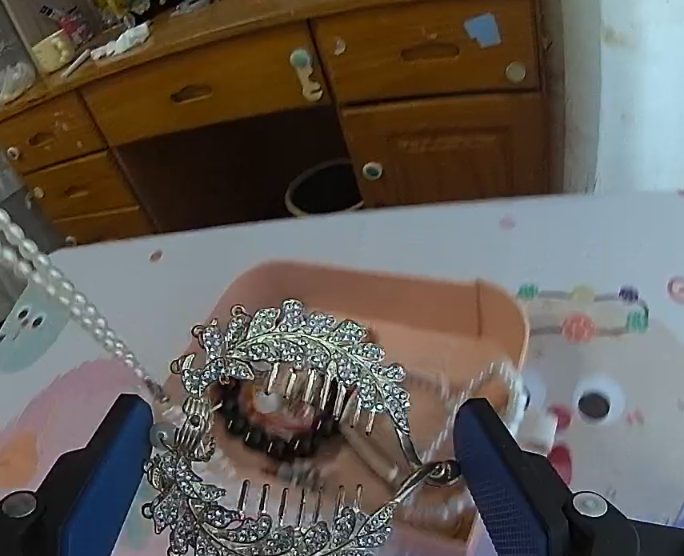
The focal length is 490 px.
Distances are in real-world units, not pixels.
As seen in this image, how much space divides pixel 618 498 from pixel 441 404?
106 mm

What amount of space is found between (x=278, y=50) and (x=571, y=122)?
1.503ft

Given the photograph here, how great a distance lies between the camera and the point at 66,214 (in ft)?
3.692

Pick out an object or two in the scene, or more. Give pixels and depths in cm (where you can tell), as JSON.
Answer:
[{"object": "black bead bracelet", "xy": [258, 442]}, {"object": "pink box", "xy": [502, 322], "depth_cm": 25.2}, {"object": "pearl necklace", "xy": [26, 254]}, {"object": "silver rhinestone hair comb", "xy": [282, 542], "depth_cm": 10.0}, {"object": "cartoon cloth", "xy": [682, 454], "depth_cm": 19.9}]

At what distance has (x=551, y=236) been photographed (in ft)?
1.066

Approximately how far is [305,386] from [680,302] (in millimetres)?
261

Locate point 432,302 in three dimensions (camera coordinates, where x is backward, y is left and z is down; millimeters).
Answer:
(-275, -51, 14)

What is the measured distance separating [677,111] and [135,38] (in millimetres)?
906

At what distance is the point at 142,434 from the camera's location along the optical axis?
10.7cm

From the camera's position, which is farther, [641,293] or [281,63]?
[281,63]

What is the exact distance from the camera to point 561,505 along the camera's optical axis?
77 millimetres

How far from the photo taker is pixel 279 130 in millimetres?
1261

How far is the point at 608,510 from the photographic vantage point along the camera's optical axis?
0.240 ft

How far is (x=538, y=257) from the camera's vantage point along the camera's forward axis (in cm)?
31.5

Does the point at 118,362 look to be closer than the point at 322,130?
Yes

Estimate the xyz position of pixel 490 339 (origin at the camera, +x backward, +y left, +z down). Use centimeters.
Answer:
(-27.4, -8.5, 3.5)

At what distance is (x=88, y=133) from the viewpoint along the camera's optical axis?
36.24 inches

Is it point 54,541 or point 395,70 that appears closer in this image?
point 54,541
